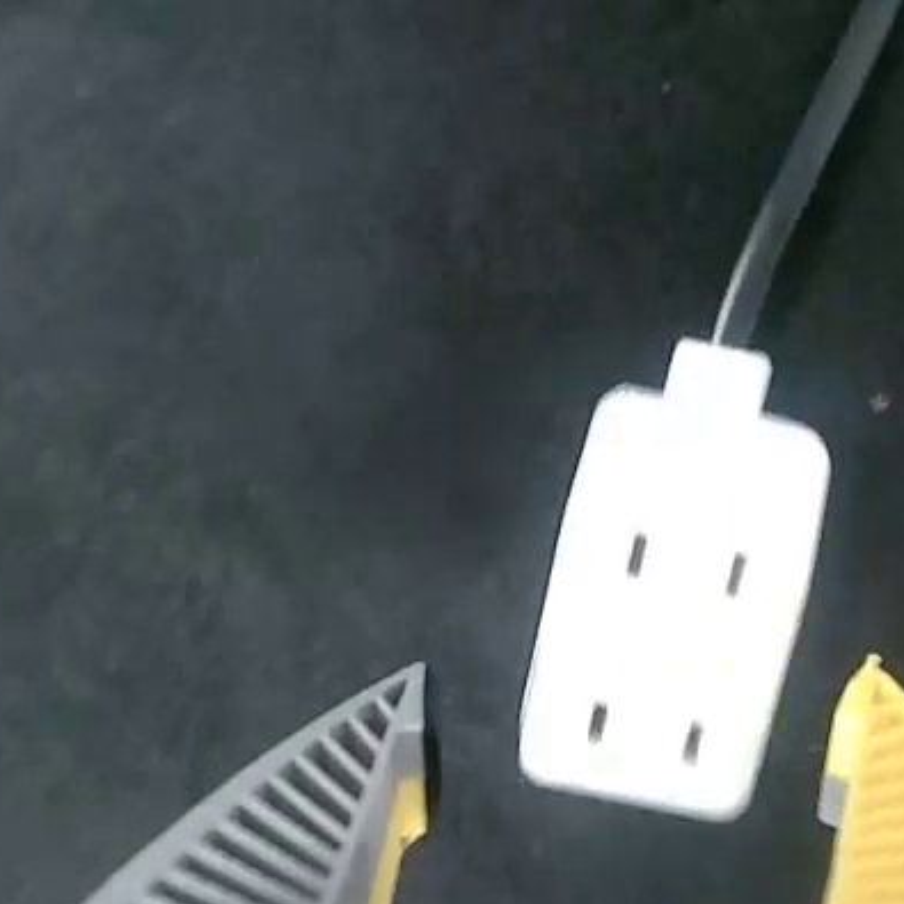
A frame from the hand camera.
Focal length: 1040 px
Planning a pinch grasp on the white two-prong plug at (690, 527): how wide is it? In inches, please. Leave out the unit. 1.2
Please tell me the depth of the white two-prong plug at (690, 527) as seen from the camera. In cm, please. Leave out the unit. 12.4
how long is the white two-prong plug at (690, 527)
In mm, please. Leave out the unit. 58
